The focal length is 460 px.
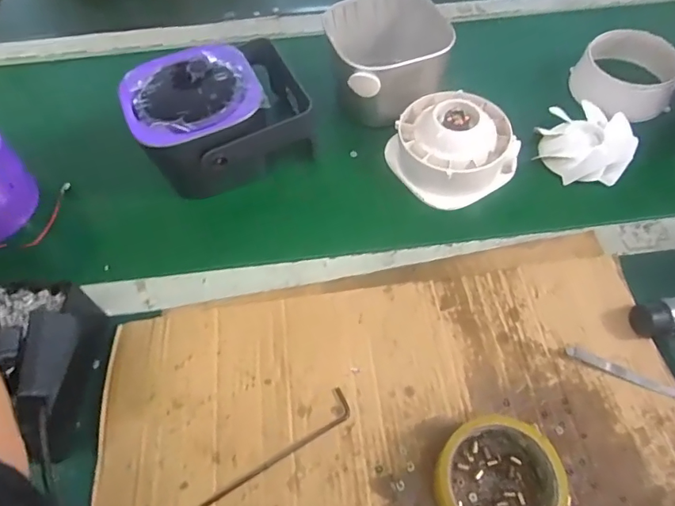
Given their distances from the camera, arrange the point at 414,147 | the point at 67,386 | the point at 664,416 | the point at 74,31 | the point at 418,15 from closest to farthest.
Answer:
the point at 664,416
the point at 67,386
the point at 414,147
the point at 418,15
the point at 74,31

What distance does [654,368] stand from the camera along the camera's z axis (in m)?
0.406

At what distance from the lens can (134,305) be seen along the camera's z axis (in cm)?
48.5

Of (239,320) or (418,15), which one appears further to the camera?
(418,15)

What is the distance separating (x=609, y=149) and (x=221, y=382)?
1.614 feet

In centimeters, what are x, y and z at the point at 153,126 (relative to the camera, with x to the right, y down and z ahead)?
(-18.4, -12.8, 48.0)

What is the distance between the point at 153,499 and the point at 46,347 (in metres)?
0.152

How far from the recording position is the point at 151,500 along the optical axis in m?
0.375

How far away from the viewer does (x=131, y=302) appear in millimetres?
488

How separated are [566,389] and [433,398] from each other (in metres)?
0.118

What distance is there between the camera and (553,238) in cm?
47.6

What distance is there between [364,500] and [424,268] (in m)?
0.219

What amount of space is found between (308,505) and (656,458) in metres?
0.284

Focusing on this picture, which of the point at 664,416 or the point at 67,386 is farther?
the point at 67,386

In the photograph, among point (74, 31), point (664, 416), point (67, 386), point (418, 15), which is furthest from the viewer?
point (74, 31)

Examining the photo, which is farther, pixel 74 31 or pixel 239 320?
pixel 74 31

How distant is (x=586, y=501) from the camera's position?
1.167 ft

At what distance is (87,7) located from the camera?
0.826m

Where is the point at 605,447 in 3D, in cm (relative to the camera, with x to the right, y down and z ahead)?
(22.4, 16.2, 37.5)

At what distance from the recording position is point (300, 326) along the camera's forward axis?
441mm

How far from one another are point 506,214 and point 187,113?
1.913 feet

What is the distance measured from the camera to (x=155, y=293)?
49.0 cm

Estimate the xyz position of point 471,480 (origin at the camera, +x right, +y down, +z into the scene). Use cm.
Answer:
(11.0, 18.5, 37.1)
